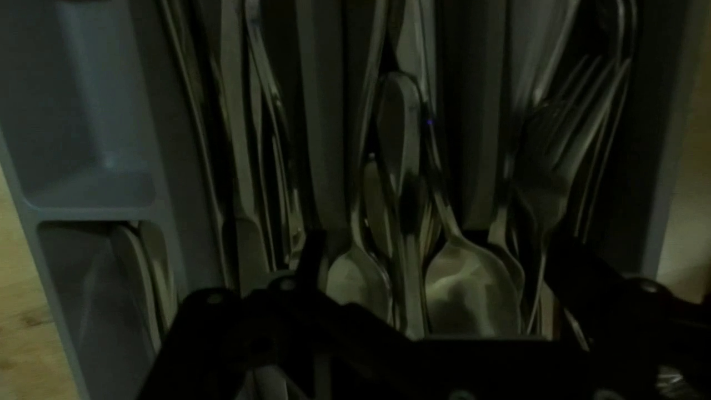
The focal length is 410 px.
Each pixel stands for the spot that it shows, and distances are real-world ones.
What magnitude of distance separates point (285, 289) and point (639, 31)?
14.5 cm

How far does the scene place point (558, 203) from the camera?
159mm

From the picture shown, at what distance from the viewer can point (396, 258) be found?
0.18m

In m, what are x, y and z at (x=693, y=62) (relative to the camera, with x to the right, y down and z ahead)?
(0.103, -0.043, 0.125)

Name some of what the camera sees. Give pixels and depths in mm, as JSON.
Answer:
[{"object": "fork", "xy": [549, 191], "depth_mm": 159}]

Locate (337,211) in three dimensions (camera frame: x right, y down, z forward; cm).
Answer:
(-0.9, 0.4, 17.2)

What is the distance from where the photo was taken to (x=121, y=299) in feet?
0.72

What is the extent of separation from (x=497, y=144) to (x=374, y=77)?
0.06 metres

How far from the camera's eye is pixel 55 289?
0.609 ft

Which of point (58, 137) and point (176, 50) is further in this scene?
point (58, 137)

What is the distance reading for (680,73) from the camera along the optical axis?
0.415 ft

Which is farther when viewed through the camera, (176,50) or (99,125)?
(99,125)

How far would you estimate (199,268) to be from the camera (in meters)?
0.18

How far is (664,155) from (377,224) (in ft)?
0.35

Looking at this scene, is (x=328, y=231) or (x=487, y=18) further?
(x=328, y=231)

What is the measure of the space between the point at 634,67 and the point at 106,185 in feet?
0.73

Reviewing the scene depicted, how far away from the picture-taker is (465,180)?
0.17 metres

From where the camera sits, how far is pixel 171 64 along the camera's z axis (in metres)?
0.16
